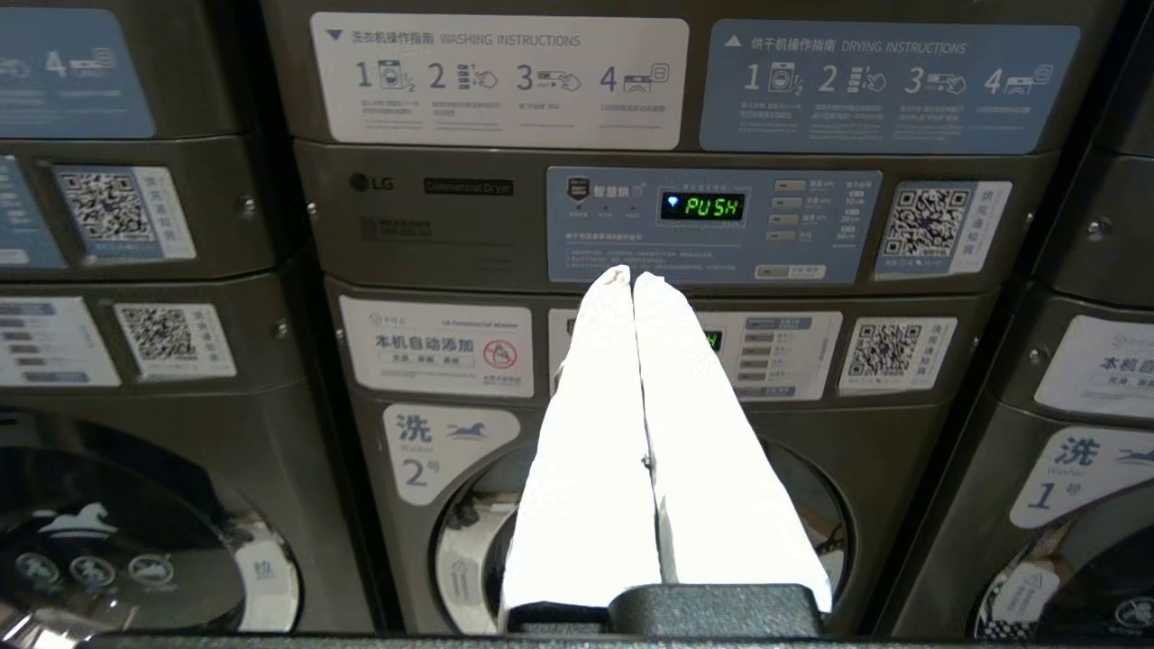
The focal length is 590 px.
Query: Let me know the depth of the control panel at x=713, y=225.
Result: 50.4 centimeters.
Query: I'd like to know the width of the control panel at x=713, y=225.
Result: 10.1 centimeters.
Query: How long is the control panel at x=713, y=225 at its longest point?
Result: 27.6 centimeters.
